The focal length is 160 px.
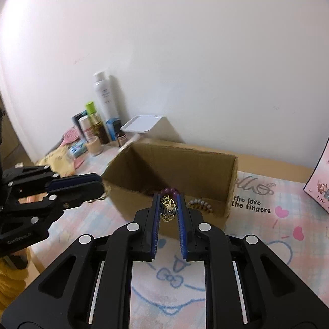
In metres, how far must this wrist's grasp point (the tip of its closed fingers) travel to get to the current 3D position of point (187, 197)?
0.168

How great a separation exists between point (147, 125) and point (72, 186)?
0.311m

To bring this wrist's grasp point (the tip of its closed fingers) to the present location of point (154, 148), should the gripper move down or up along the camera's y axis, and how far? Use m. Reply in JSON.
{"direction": "up", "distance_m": 0.059}

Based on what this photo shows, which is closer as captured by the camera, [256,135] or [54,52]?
[256,135]

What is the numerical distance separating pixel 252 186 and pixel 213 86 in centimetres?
24.2

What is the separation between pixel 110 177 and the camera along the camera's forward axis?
9.08 inches

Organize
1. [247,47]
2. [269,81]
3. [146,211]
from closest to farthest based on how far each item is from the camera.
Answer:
[146,211] → [247,47] → [269,81]

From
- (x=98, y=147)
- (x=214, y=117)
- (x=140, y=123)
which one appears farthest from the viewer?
(x=98, y=147)

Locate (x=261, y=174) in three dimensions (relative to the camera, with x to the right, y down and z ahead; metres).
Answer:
(0.222, 0.025, 0.308)

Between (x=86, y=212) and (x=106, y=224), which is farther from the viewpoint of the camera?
(x=86, y=212)

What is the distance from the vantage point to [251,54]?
0.737 ft

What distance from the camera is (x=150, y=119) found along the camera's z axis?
0.428 metres

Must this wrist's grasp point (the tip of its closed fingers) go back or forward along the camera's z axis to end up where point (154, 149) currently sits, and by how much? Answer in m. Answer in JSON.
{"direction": "forward", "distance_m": 0.120}

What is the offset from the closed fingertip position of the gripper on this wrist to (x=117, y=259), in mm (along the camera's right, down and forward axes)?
(-25, 10, -72)

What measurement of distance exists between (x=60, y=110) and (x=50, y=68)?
24.1 cm

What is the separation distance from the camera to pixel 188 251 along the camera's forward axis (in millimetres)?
68

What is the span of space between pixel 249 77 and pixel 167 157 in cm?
25.2

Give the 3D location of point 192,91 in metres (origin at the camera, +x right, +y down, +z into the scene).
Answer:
(0.068, -0.179, 0.351)

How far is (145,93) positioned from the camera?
412 mm

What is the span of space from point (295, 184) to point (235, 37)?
34.9cm

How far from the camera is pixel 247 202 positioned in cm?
26.5

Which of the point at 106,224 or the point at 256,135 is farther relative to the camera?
the point at 256,135

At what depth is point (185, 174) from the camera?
257 millimetres

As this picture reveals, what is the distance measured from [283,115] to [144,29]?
0.402 meters

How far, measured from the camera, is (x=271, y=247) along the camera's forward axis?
0.186m

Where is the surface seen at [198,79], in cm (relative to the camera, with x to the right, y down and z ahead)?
(8.0, -20.1, 32.3)

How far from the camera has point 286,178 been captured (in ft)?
0.922
